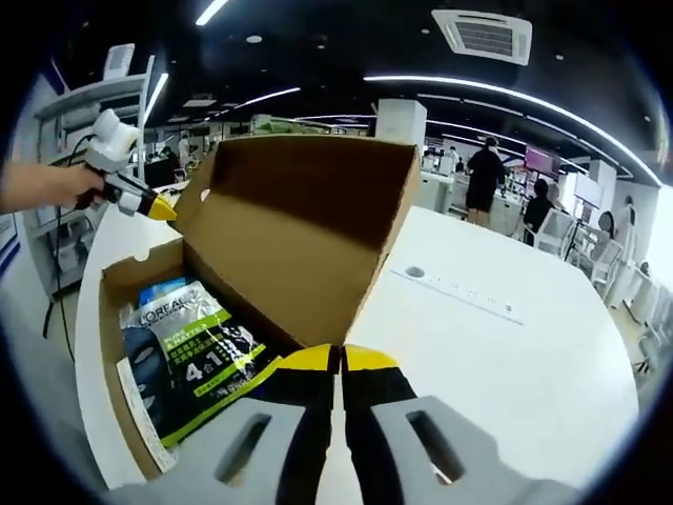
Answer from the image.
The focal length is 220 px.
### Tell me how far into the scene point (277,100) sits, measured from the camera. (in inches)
The camera is 194.1 inches from point (277,100).

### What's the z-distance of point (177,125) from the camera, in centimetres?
Point (177,125) sits about 432.1 centimetres away.

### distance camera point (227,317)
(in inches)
7.3 inches, roughly.

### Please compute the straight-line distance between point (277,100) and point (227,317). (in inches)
254.7 inches

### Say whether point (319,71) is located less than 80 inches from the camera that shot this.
No

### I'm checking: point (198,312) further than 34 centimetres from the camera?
No

